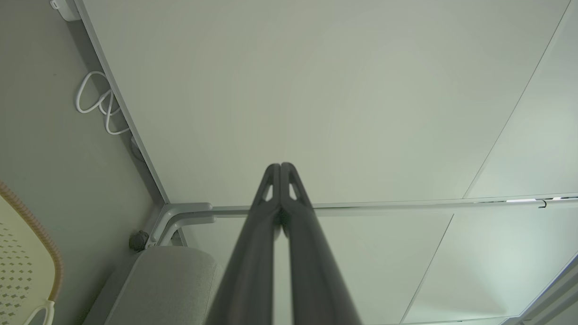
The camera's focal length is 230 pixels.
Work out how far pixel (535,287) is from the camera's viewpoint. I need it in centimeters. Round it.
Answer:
129 centimetres
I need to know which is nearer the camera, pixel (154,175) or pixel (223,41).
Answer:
Pixel (223,41)
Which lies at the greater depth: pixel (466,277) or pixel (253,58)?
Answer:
Pixel (466,277)
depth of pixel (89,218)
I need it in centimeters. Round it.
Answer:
60 centimetres
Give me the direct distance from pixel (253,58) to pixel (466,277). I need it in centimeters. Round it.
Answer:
146 centimetres
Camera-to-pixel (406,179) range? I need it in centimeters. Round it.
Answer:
83 centimetres
